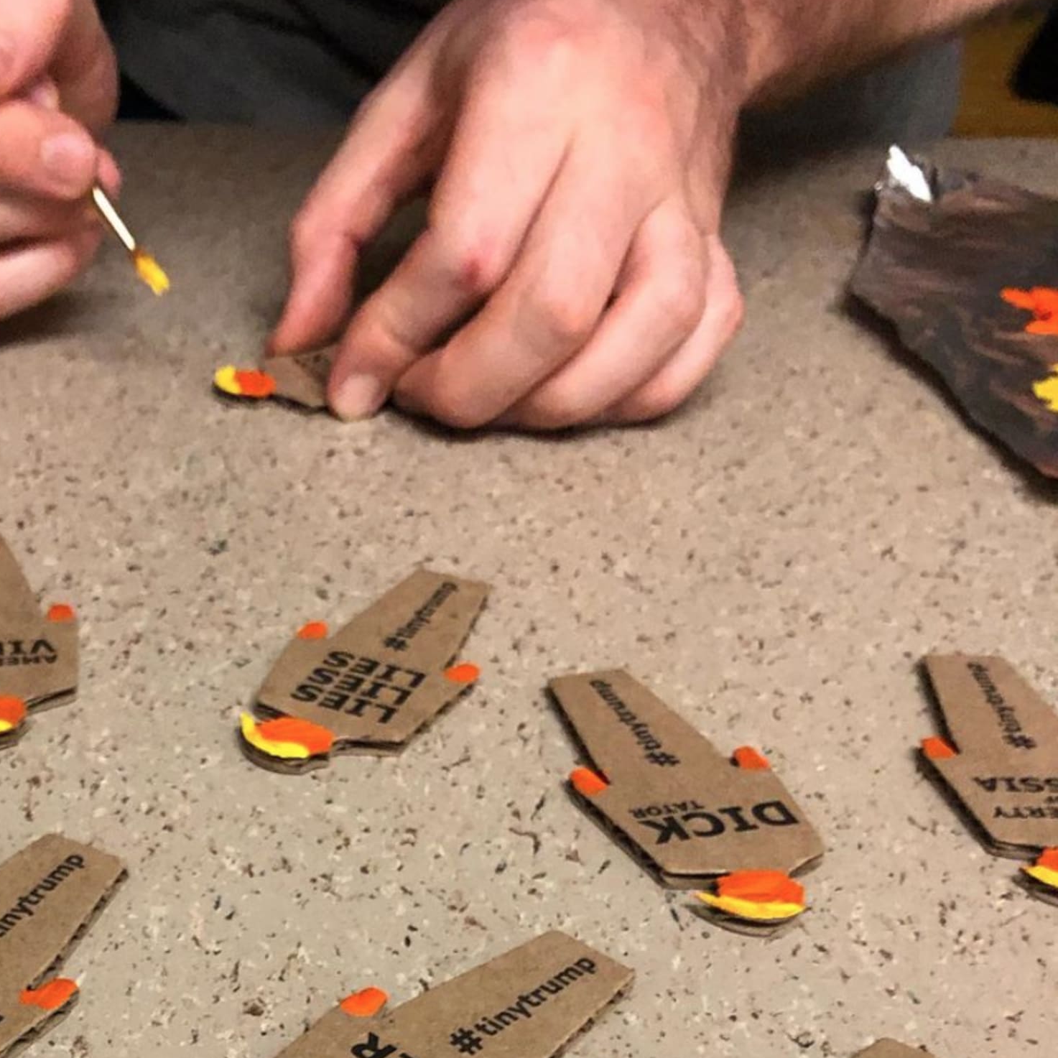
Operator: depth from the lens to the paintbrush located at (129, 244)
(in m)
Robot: 0.643
